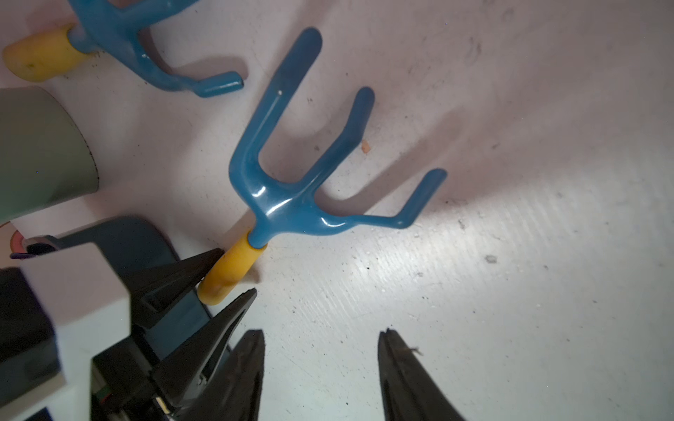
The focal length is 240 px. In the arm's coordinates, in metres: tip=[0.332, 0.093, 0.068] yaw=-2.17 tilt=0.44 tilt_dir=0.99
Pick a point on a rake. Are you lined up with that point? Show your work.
Rake: pixel (291, 204)
Spot straight below the gripper: (370, 257)
Offset right in the picture ~ -0.041 m
Offset up in the picture ~ 0.032 m
Picture right, in the arm's axes = (cos(yaw), sin(yaw)) = (cos(-2.17), sin(-2.17)) = (-0.564, -0.826)
Picture up, in the arm's axes = (-sin(yaw), cos(yaw)) = (0.826, -0.564)
Move = offset right * picture right + offset up * picture up = -0.041 * (-0.564, -0.826) + 0.032 * (0.826, -0.564) = (0.050, 0.016) m
Target = tip + move = (0.332, 0.093) + (0.050, 0.016) = (0.382, 0.109) m
Length of the move = sqrt(0.050**2 + 0.016**2) = 0.052 m
Lined up (within 0.02 m)? 0.052 >= 0.02, so no
